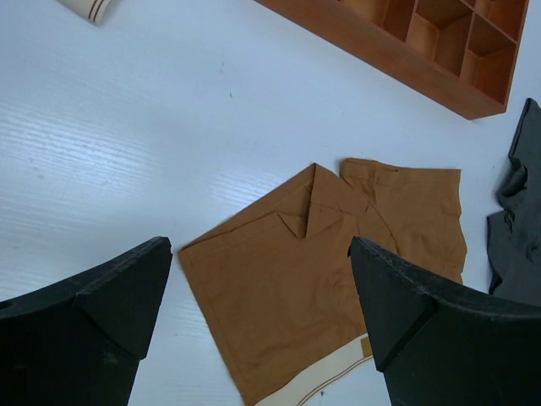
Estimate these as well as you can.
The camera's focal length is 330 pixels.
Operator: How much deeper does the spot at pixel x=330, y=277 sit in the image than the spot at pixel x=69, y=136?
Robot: 10.1 cm.
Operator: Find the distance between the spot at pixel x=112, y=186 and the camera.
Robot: 27.2 cm.
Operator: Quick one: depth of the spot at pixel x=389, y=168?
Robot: 38.6 cm.
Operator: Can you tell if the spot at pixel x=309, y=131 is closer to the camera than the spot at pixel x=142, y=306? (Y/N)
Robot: N.
